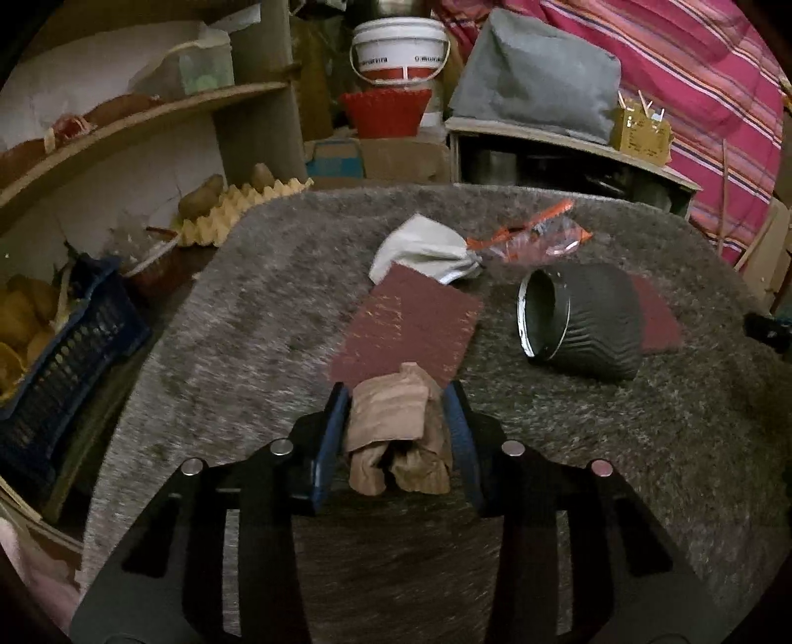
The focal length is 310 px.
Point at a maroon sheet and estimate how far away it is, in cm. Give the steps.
Position in the image: (411, 322)
Endpoints: (352, 318), (461, 364)
Size in pixels = sqrt((461 - 352)^2 + (364 - 318)^2) = 118 px
Real size ≈ 6.4 cm
Depth = focal length * real size / size in pixels = 310 * 6.4 / 118 = 16.8 cm
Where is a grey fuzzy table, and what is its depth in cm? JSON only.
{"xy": [248, 307], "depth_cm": 22.2}
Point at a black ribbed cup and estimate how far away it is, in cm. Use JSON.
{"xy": [584, 322], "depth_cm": 14.0}
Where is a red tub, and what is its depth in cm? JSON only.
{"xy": [384, 112], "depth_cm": 60.2}
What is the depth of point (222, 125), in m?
0.597
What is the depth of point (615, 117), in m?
0.530
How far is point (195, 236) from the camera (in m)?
0.514
